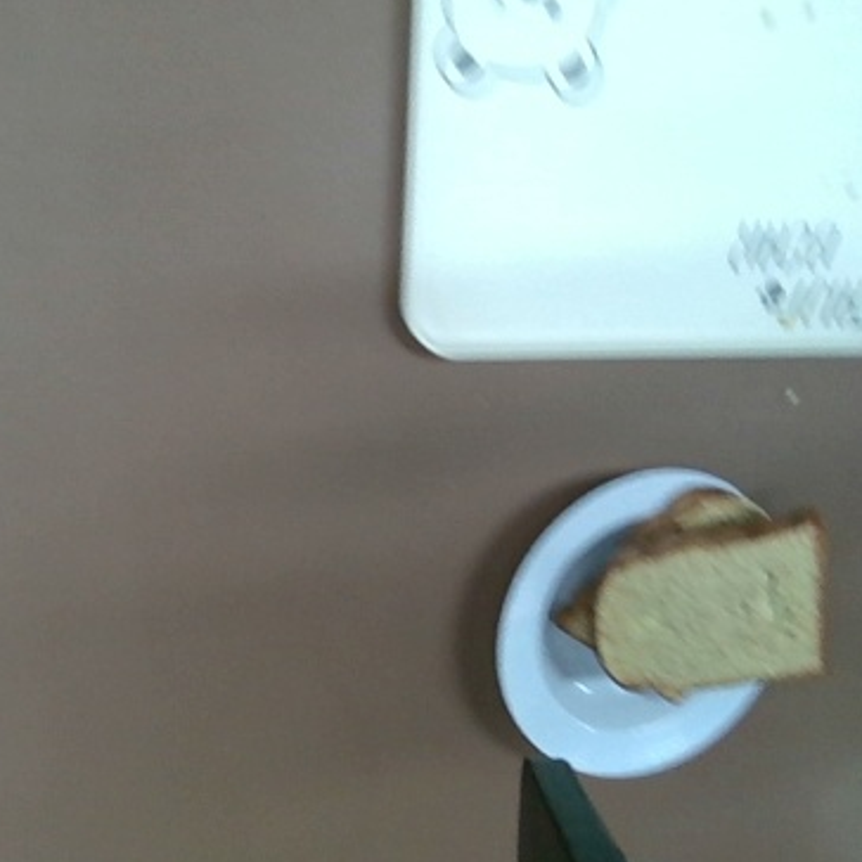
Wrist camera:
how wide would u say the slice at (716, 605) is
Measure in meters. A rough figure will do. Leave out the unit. 0.14
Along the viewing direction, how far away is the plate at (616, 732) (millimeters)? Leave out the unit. 641
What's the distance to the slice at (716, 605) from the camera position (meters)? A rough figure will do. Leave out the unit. 0.57
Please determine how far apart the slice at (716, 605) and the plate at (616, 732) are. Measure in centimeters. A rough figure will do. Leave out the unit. 13
